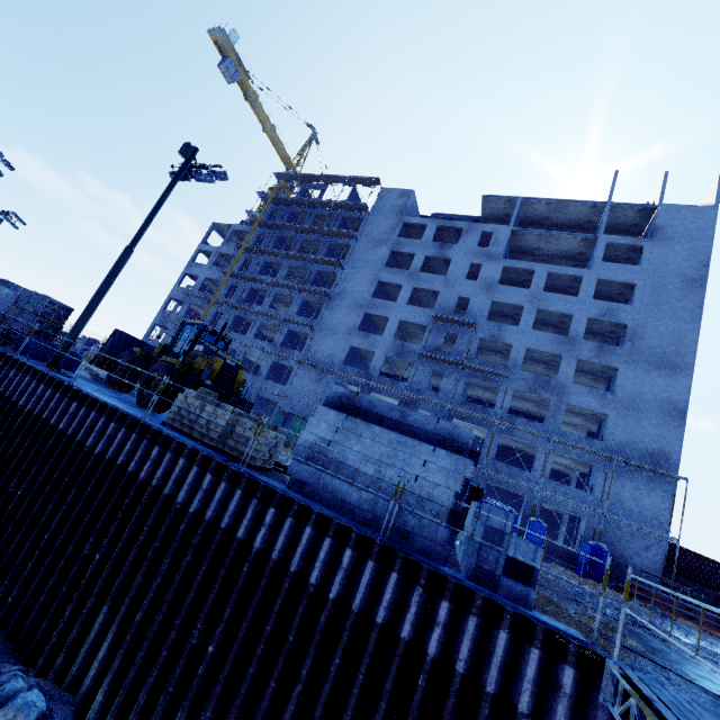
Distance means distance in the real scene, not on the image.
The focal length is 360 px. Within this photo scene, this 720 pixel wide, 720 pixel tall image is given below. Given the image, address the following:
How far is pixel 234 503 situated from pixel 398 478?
3884 mm

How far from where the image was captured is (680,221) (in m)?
31.6

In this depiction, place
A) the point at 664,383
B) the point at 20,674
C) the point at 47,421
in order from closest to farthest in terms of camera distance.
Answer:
the point at 20,674
the point at 47,421
the point at 664,383

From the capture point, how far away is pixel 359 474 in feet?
28.0

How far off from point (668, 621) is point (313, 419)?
834 inches

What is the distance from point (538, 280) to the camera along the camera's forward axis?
33.5 metres

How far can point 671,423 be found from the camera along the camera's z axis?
2627 centimetres

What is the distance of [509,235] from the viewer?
3644 cm

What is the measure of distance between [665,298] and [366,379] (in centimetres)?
2572

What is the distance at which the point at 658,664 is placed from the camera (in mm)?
6500

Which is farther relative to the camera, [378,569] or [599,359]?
[599,359]

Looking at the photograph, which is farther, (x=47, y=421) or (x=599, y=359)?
(x=599, y=359)

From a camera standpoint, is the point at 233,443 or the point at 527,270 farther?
the point at 527,270

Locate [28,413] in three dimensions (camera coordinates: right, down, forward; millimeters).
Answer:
(-11008, 1775, 11961)

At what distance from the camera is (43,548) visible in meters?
9.66

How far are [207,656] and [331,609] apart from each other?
2.84 m

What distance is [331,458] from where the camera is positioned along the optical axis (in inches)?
350

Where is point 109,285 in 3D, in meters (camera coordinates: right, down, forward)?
(-10.25, -3.06, 14.74)

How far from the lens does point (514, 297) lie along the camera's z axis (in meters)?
33.6

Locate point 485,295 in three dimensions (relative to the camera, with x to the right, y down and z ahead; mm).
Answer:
(12054, -6216, 34594)

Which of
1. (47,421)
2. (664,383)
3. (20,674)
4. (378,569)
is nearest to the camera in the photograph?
(378,569)

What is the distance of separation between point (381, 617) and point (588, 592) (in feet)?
47.9

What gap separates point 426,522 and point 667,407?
93.9ft
